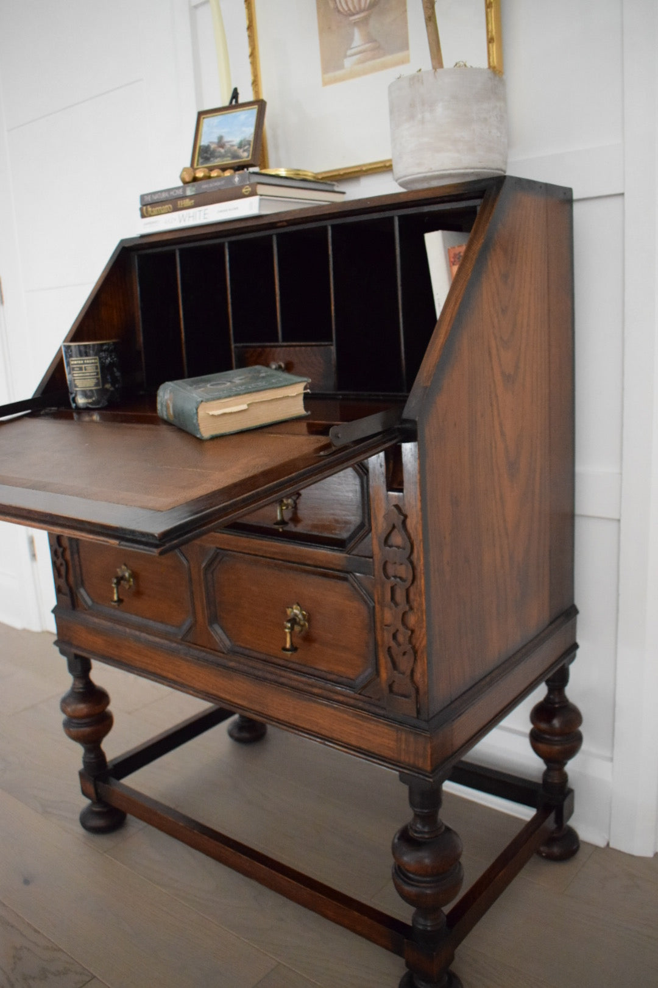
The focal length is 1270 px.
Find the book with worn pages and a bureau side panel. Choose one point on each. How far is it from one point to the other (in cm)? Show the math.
Book with worn pages: pixel (231, 401), depth ≈ 164.1 cm
Bureau side panel: pixel (501, 451), depth ≈ 168.1 cm
Difference across the image ≈ 36.1 cm
Depth difference = 168.1 − 164.1 = 4.0 cm
Total distance = √(difference across the image² + depth difference²) = √(36.1² + 4.0²) = 36.3 cm
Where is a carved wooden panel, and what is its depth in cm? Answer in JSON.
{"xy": [398, 577], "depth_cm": 156.9}
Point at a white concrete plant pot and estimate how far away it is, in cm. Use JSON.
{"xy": [447, 127], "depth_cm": 173.3}
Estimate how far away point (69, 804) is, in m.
2.303
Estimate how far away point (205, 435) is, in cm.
163.8
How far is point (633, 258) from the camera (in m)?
1.838
